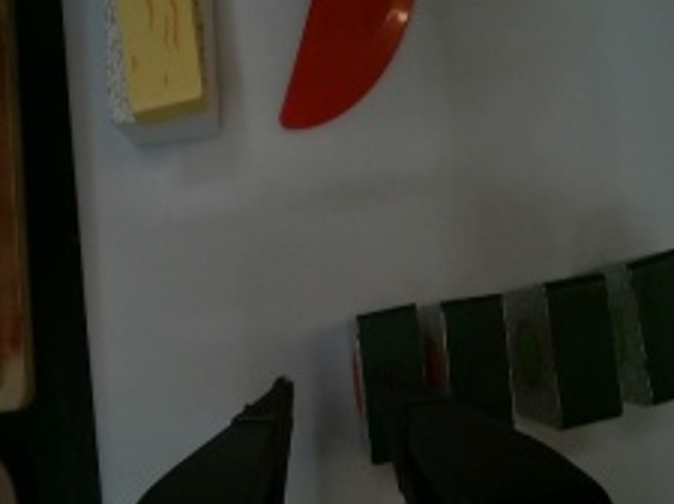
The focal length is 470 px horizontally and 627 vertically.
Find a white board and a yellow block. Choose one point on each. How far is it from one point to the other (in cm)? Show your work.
White board: at (450, 175), depth ≈ 20.8 cm
Yellow block: at (160, 25), depth ≈ 17.7 cm
Gap in the image plane ≈ 12.3 cm
Depth gap = 20.8 - 17.7 = 3.1 cm
Distance = sqrt(gap in the image plane^2 + depth gap^2) = sqrt(12.3^2 + 3.1^2) = 12.7 cm
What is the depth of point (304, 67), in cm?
20.3
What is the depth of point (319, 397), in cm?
20.8
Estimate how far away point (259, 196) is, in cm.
20.7
